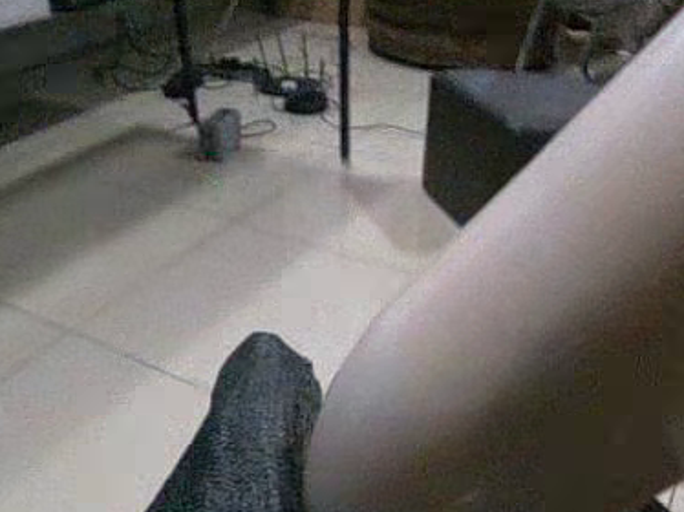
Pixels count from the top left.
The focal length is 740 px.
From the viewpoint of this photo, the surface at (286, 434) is 6.9 cm away.
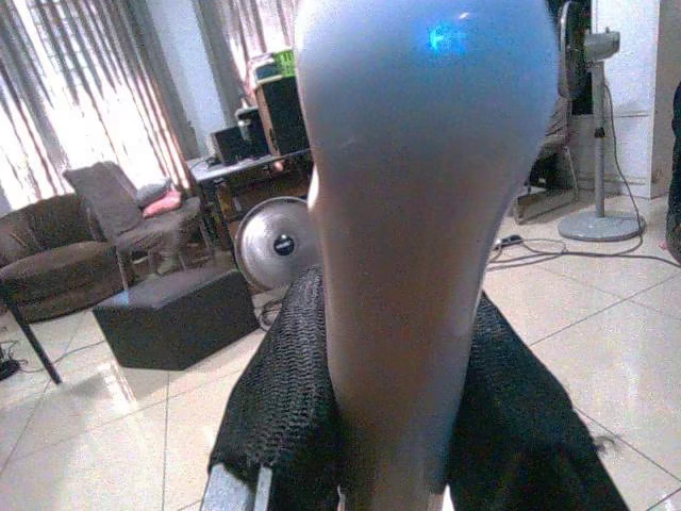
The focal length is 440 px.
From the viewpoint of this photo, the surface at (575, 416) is 6.3 cm away.
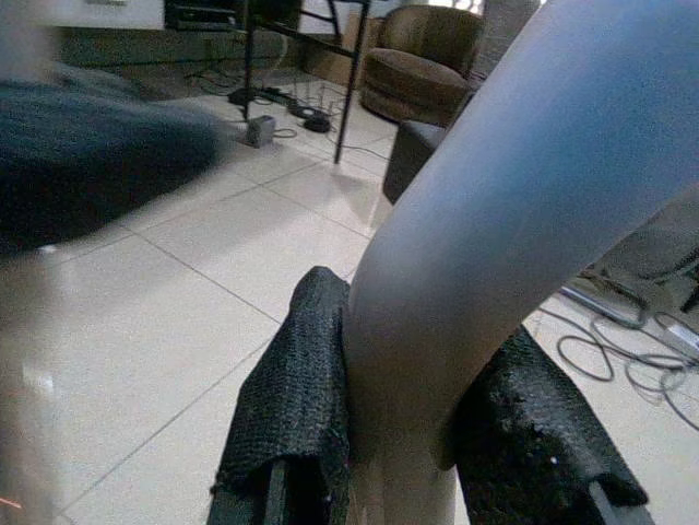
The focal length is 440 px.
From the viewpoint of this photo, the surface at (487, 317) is 5.6 cm away.
